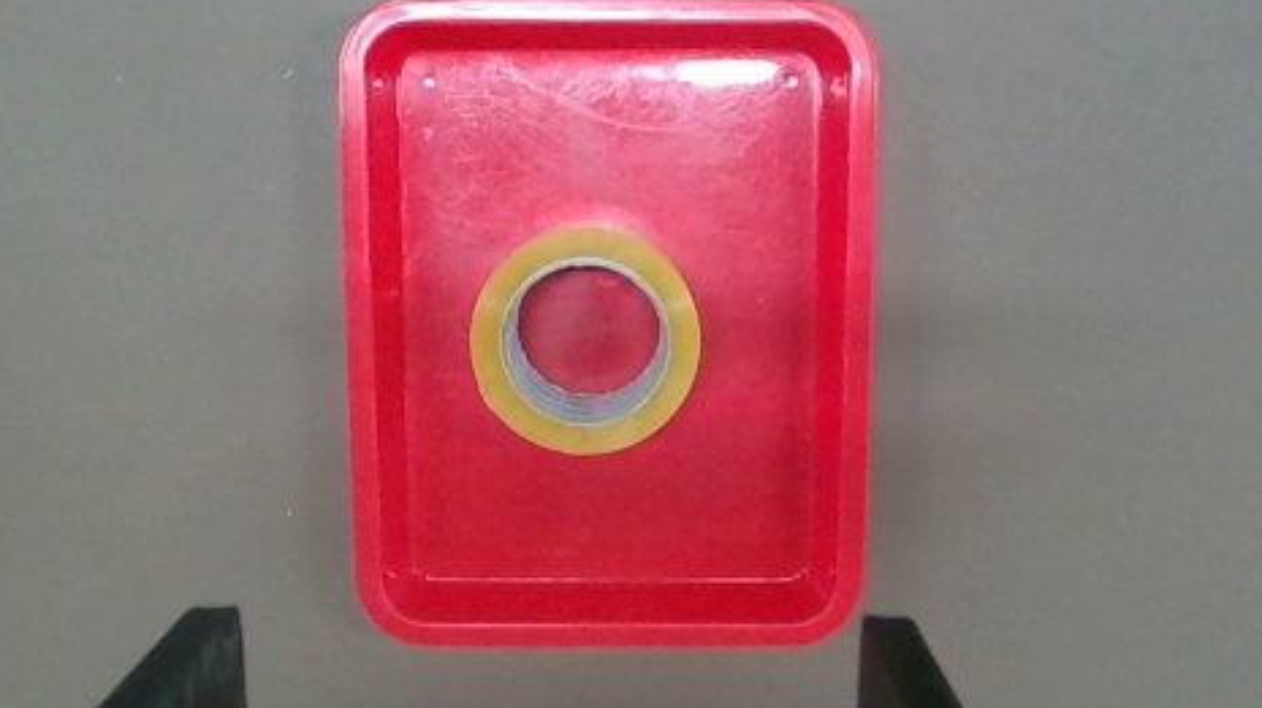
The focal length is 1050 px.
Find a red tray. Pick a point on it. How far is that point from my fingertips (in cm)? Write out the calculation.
Where the fingertips would meet: at (562, 641), depth ≈ 16.4 cm
Red tray: at (658, 153), depth ≈ 54.7 cm
Forward = object depth - fingertip depth = 54.7 - 16.4 = 38.3 cm
Right of the fingertips ≈ 2.5 cm
Down from the fingertips ≈ -11.5 cm
Distance = √(forward² + right² + down²) = √(38.3² + 2.5² + (-11.5)²) = 40.1 cm
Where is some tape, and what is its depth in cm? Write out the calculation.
Location: (549, 416)
Edges: (470, 340), (698, 340)
Size in pixels = 698 - 470 = 228 px
True size ≈ 11.0 cm
Depth = focal length × true size / size in pixels = 1050 × 11.0 / 228 = 50.7 cm
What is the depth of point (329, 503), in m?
0.57
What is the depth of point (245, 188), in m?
0.55
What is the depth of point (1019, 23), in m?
0.54
